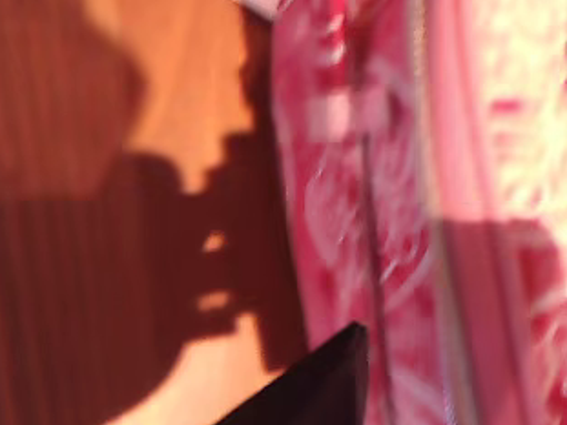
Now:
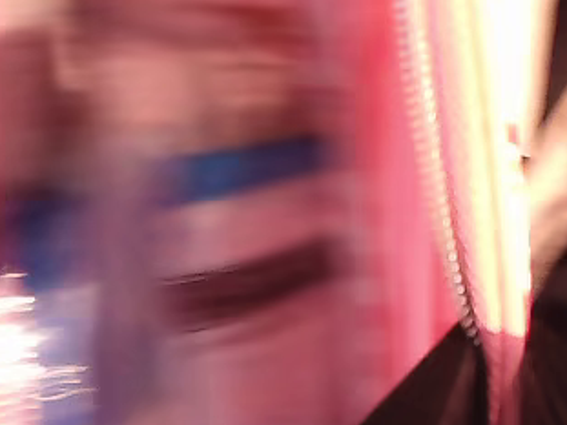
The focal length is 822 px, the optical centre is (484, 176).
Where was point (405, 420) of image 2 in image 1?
on the gripper
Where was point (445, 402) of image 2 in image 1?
on the gripper
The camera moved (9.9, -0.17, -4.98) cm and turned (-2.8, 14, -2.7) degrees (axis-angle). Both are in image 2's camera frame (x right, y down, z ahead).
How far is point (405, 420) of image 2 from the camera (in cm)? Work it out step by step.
Same point in image 1: it moves with the camera, so can't triangulate
Estimated depth ≈ 9.7 cm
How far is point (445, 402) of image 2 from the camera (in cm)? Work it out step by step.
Same point in image 1: it moves with the camera, so can't triangulate
Estimated depth ≈ 10.1 cm
